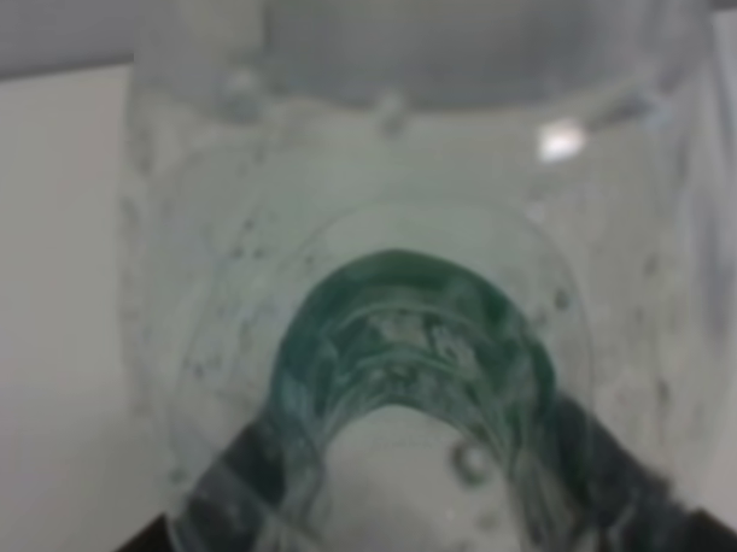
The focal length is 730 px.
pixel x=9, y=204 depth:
10.4 in
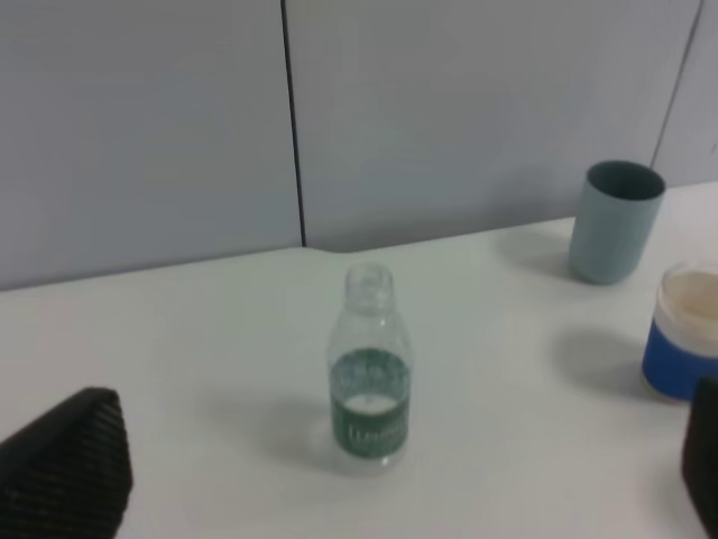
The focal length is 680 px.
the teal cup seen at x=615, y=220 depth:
26.0 in
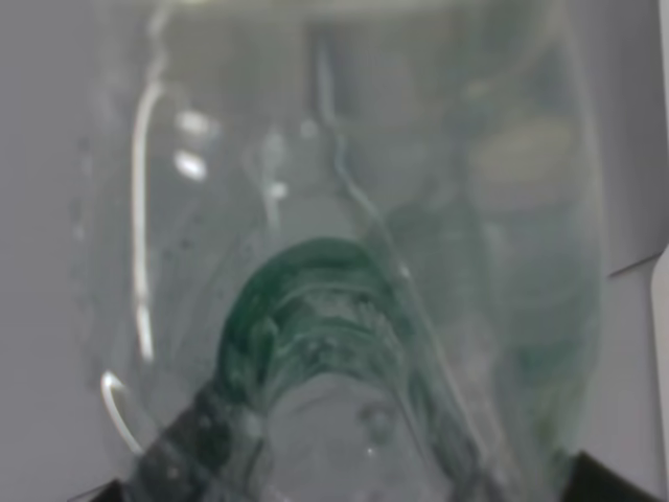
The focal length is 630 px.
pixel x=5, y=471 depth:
12.9 in
